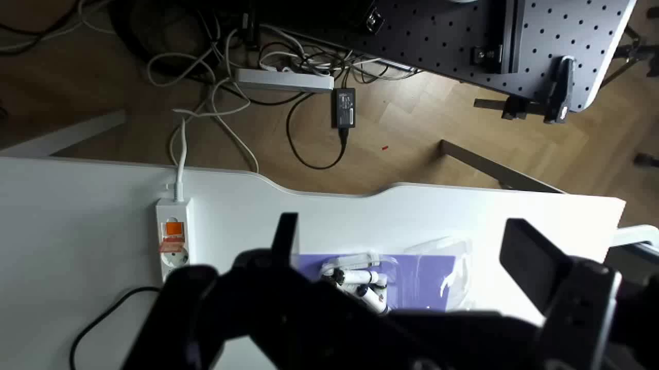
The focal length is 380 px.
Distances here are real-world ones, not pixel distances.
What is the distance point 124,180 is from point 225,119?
0.920m

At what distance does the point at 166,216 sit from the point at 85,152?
1.056 meters

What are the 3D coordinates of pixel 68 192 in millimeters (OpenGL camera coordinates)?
(-393, -9, -565)

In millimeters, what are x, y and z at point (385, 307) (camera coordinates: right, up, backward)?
(98, -218, -683)

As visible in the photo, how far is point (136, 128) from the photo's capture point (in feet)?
4.546

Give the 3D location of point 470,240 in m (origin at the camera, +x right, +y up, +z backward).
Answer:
(0.266, -0.102, -0.720)

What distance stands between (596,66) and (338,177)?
3.467 feet

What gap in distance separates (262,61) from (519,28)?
2.974 feet

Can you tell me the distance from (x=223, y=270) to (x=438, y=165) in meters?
1.263

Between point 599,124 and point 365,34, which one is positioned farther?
point 599,124

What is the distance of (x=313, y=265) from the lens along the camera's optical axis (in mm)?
679

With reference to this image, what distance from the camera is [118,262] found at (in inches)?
23.99

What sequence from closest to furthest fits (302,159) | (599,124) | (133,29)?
(133,29), (302,159), (599,124)

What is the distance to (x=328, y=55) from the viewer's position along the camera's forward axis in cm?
130.0

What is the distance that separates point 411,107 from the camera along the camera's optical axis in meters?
1.578

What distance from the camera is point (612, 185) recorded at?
1917 mm

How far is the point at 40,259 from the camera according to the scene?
0.587m

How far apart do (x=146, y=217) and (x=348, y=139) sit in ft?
3.509

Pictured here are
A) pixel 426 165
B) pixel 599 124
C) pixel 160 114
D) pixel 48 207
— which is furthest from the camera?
pixel 599 124

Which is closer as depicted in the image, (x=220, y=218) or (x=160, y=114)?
(x=220, y=218)

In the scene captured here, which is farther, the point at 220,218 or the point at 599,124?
the point at 599,124

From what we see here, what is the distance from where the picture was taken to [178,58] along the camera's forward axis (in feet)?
4.377

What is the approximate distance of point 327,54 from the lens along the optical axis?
129.9 cm
